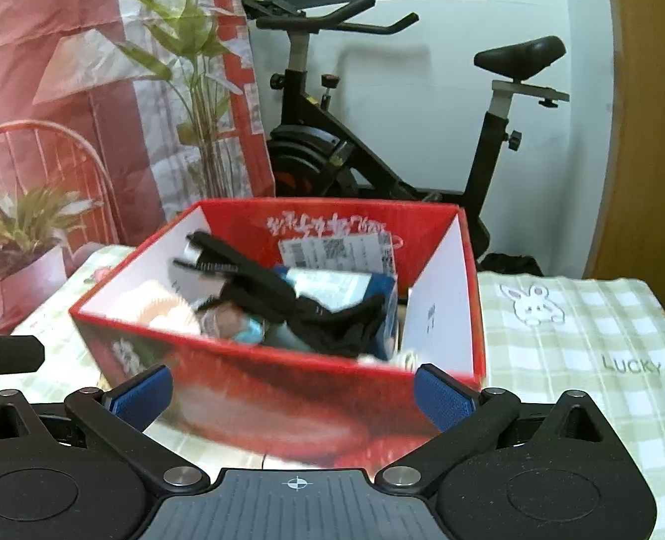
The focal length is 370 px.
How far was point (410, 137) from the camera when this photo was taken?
3.961ft

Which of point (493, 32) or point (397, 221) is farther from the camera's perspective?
point (493, 32)

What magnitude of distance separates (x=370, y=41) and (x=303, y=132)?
435 millimetres

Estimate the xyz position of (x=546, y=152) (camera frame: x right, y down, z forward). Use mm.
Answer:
(703, -382, 1024)

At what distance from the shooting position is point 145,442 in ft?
0.20

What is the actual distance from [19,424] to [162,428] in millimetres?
276

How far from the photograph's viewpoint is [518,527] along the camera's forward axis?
0.133ft

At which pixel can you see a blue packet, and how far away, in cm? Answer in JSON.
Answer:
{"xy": [340, 288], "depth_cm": 36.0}

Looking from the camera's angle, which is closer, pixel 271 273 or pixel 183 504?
pixel 183 504

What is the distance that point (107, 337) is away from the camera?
0.24m

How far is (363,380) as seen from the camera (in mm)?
191

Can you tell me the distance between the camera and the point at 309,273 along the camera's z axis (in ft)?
1.26

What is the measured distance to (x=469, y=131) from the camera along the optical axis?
110.8cm

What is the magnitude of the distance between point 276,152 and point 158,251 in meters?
0.85

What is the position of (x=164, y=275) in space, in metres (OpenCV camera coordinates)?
(-0.173, 0.005, 0.356)

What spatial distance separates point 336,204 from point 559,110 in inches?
39.67

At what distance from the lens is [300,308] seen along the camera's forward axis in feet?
0.94

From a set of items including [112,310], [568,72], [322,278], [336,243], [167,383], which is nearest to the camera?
[167,383]
